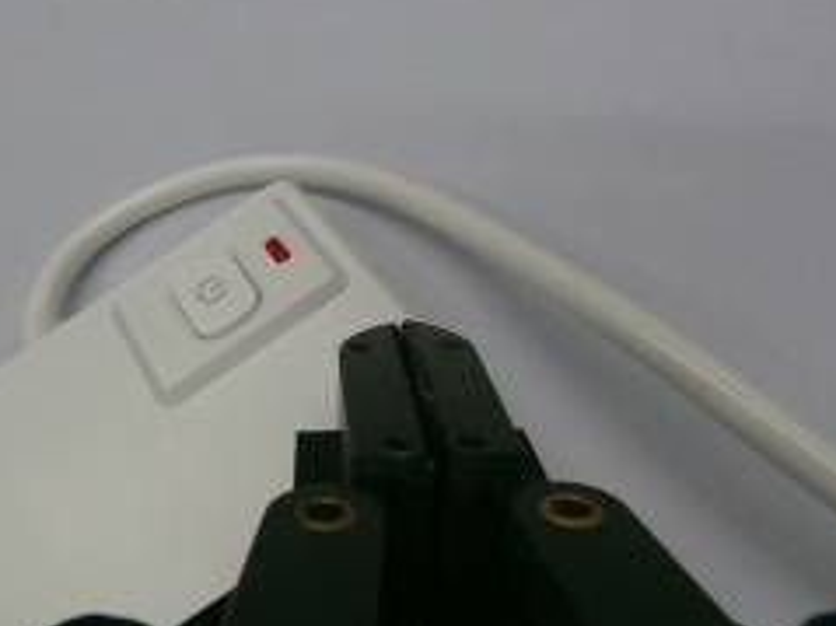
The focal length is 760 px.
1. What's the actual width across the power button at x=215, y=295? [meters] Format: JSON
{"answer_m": 0.013}
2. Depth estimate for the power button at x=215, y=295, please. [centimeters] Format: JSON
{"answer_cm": 13.6}
